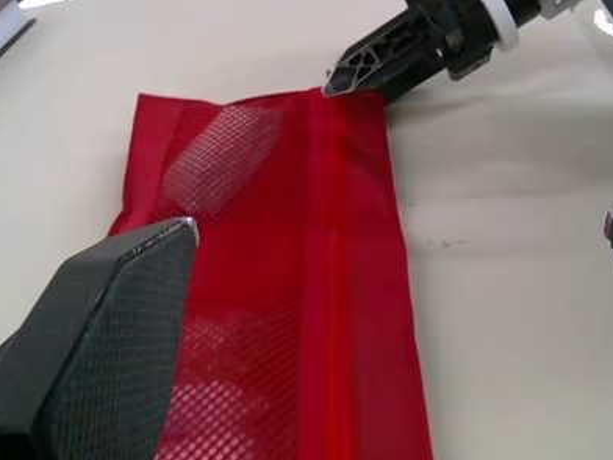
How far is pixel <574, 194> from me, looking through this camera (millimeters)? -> 319 mm
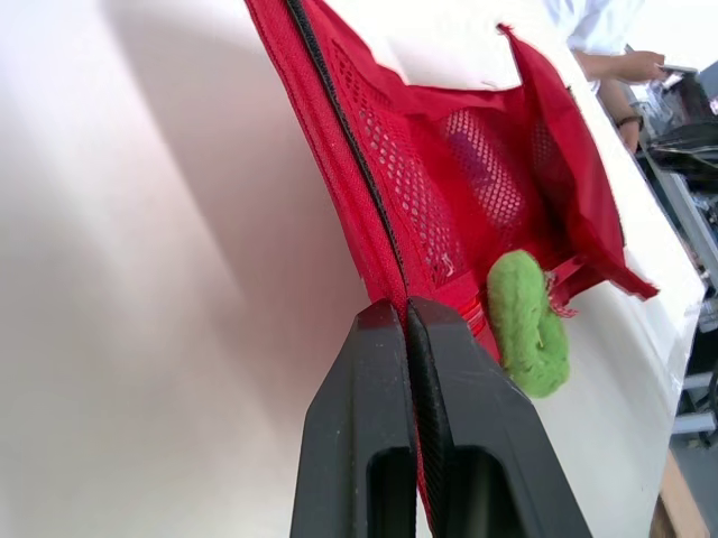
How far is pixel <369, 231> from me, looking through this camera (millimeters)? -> 93 mm
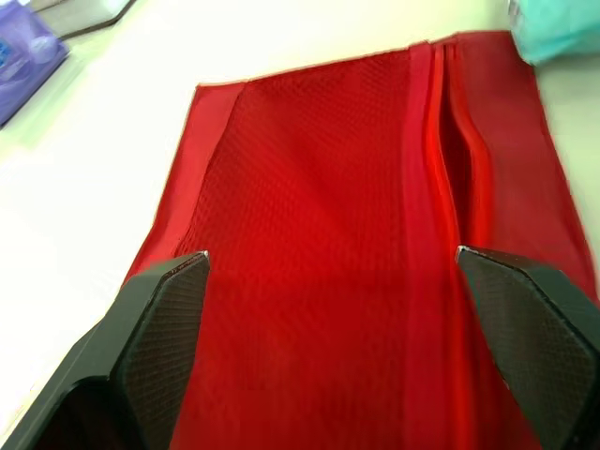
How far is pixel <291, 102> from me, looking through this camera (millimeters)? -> 188 mm
